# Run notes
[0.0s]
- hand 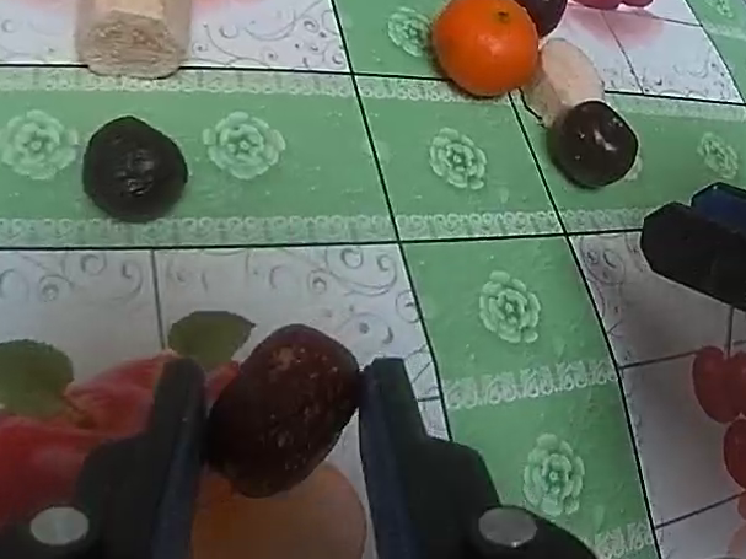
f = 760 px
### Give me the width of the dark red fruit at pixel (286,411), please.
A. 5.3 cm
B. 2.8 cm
B

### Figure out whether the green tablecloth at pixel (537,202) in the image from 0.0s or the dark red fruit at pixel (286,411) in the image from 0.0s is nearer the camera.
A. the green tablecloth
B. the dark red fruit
B

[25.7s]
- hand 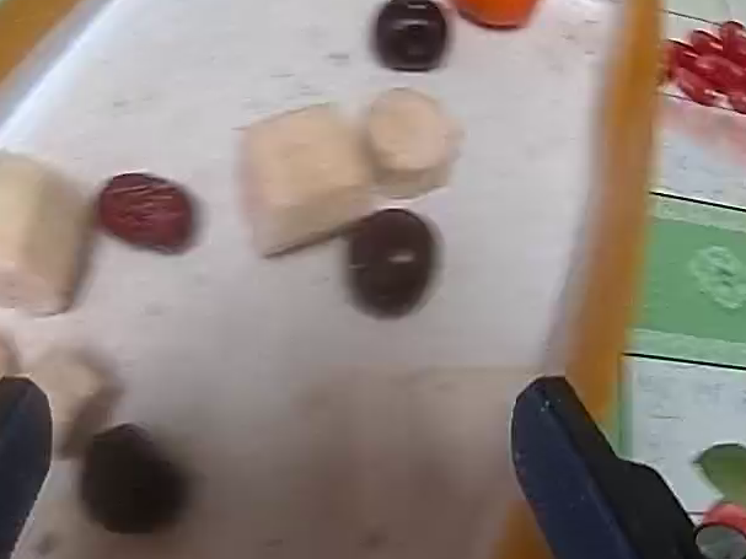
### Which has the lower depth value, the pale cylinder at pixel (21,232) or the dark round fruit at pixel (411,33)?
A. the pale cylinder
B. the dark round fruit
A

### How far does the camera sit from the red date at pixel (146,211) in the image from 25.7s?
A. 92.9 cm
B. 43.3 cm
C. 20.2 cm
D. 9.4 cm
C

